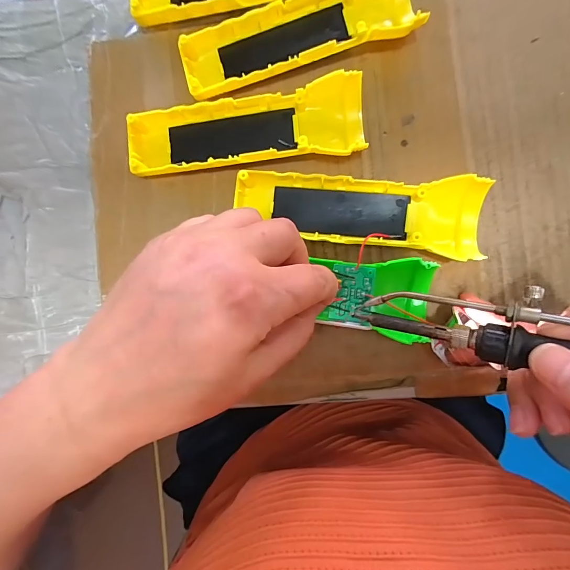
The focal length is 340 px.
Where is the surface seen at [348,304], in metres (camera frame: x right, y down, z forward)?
(0.040, 0.012, 0.217)

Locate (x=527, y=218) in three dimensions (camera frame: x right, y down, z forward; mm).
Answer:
(166, -45, 235)

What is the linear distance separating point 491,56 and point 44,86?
1.111 ft

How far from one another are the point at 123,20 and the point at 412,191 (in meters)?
0.27

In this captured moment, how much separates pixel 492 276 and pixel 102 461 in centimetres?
25.2

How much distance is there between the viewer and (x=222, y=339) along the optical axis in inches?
5.21

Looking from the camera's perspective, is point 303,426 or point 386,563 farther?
point 303,426

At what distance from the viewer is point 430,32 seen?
9.61 inches

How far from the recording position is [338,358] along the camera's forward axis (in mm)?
242

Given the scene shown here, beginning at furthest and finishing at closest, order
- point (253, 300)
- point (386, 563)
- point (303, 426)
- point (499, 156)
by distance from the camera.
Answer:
point (303, 426) → point (499, 156) → point (386, 563) → point (253, 300)

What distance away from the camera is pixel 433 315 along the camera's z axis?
0.780 ft

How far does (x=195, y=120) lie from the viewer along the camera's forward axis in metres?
0.25

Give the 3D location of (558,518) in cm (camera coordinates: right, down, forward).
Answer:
(14.3, 12.2, 17.9)

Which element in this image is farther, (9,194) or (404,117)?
(9,194)

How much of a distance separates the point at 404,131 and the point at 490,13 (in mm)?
103

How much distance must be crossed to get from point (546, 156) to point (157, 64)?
288 mm

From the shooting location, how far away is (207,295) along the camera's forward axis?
0.13 meters

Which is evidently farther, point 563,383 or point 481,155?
point 481,155

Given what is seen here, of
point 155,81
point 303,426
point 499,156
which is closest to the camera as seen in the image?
point 499,156

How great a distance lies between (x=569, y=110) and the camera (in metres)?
0.23

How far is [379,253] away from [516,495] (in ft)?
0.53

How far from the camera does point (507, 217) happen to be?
0.24 meters

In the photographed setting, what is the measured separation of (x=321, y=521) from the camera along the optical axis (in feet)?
0.60
